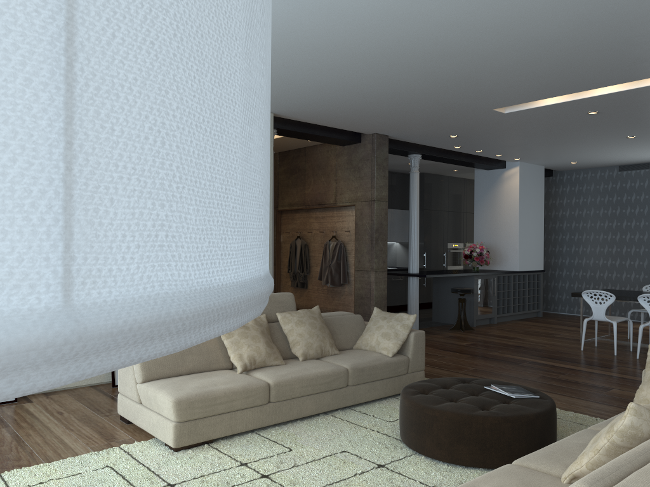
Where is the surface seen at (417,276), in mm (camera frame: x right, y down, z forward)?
(1472, 528, 8911)

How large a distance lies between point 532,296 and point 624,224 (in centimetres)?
221

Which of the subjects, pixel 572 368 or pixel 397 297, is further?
pixel 397 297

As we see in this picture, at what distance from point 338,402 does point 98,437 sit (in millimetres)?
1826

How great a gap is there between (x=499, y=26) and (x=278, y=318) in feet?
9.60

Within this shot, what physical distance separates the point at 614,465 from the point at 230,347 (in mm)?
3120

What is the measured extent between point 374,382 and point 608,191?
837cm

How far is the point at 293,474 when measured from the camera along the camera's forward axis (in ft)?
11.0

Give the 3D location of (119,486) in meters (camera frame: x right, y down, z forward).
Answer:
(-1.15, 1.37, 3.16)

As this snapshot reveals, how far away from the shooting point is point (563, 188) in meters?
11.8

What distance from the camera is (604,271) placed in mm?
11134

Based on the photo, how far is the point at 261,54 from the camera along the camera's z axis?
9.8 inches

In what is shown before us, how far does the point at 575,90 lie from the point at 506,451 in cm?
394

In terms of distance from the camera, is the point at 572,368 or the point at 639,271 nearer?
the point at 572,368

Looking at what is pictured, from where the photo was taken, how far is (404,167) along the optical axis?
37.6ft

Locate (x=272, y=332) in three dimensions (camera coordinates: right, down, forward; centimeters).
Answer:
(-46, 78, 491)

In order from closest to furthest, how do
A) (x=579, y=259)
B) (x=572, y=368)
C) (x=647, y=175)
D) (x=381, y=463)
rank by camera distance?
(x=381, y=463) < (x=572, y=368) < (x=647, y=175) < (x=579, y=259)

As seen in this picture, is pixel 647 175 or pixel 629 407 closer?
pixel 629 407

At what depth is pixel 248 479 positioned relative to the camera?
3277mm

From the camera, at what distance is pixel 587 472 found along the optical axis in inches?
91.3

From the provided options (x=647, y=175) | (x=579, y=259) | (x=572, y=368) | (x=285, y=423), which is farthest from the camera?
(x=579, y=259)

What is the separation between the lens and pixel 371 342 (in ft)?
17.3

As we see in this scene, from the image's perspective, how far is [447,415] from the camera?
138 inches
